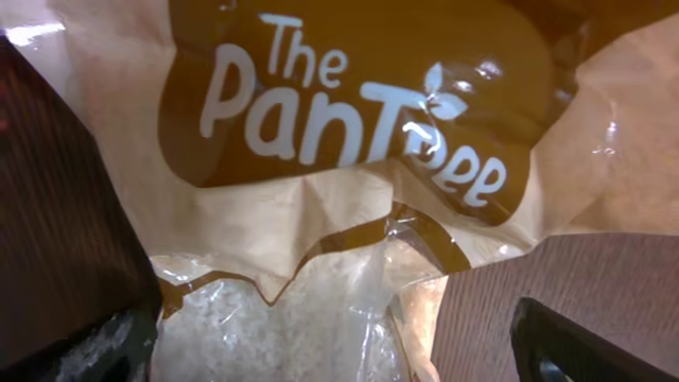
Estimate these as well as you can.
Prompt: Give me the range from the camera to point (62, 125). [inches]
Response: Around 4 inches.

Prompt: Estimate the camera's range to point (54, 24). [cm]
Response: Maybe 6 centimetres.

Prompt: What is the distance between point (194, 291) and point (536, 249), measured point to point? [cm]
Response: Roughly 12 centimetres in a straight line.

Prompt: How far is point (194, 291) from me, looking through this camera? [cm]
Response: Roughly 9 centimetres from the viewpoint.

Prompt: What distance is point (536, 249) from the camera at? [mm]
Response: That's 131 millimetres.

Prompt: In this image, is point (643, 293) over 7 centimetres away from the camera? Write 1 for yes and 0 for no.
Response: 1

